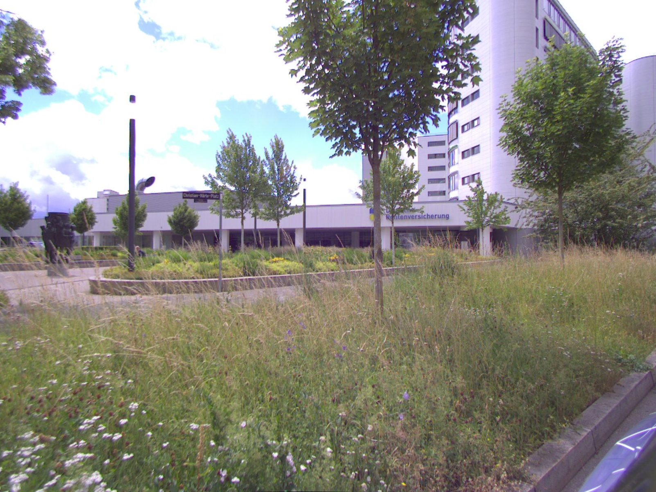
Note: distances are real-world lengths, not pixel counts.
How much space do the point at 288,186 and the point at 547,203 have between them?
12.5m

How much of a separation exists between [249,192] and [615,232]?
16.8 meters

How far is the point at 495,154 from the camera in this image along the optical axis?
47.5m

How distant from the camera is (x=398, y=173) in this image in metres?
20.5

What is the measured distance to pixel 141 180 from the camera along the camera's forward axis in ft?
208

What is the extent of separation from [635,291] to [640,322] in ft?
7.48

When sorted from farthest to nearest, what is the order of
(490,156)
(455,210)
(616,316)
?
(490,156) → (455,210) → (616,316)

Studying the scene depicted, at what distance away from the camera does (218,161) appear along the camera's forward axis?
69.5 feet

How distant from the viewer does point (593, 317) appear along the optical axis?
6.52 m

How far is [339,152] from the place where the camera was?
6311 mm

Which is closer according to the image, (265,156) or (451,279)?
(451,279)

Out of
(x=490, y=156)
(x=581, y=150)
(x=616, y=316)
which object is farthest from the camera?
(x=490, y=156)

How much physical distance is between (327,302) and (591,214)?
636 inches

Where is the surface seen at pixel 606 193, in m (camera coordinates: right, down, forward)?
(11.62, -2.12, 17.84)

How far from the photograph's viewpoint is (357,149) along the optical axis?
21.1 feet

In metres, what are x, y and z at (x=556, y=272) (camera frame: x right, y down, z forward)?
(4.20, 0.47, 7.81)

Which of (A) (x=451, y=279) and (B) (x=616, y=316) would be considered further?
(A) (x=451, y=279)

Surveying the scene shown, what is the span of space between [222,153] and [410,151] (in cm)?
1591

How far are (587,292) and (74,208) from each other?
3982 cm

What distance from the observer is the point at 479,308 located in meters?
7.00

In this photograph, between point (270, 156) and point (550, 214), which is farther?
point (270, 156)

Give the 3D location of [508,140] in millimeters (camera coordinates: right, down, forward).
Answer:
(5340, -3030, 12452)

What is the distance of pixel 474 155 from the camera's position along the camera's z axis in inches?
2015
